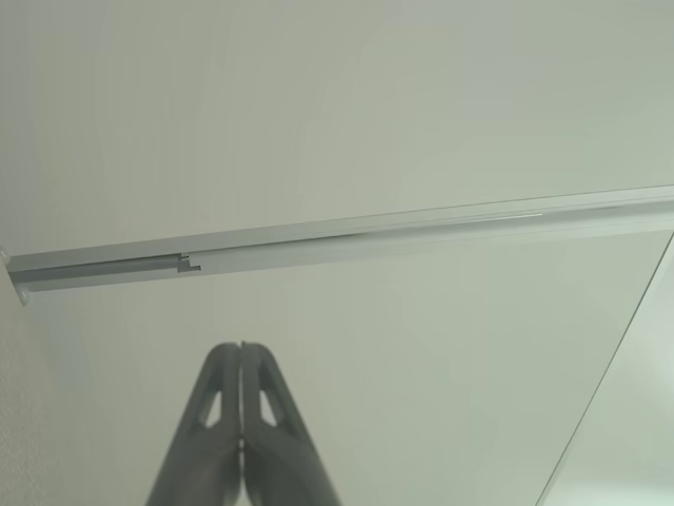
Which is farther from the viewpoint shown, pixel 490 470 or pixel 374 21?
pixel 490 470

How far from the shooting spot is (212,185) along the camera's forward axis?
67.4 cm

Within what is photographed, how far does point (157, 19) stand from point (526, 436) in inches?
39.56

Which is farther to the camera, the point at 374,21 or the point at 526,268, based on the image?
the point at 526,268

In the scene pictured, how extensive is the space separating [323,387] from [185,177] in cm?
45.9

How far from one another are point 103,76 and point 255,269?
32.8 centimetres

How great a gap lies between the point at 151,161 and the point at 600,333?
31.43 inches

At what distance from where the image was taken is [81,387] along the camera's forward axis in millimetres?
799

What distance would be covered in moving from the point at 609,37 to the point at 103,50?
0.579 metres

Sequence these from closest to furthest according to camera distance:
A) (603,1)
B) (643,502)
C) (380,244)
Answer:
1. (603,1)
2. (380,244)
3. (643,502)

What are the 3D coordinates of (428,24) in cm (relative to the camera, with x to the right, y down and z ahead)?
(9.8, -25.3, 63.5)

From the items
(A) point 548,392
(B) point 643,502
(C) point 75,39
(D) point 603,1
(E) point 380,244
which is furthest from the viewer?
(B) point 643,502

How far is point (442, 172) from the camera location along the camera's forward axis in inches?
29.32

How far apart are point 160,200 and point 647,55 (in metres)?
0.620

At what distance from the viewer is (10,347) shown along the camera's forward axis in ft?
1.119

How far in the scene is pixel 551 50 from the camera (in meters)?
0.679

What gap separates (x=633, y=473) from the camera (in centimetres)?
123.4

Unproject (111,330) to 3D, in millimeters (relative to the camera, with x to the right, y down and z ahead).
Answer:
(-354, 119, 757)

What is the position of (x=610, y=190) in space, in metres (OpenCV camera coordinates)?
(0.382, -0.085, 0.813)

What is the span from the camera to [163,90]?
59.4 centimetres

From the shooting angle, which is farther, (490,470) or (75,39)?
(490,470)

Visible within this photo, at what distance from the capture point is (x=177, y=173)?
2.142ft

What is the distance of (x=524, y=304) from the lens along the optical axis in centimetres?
88.9
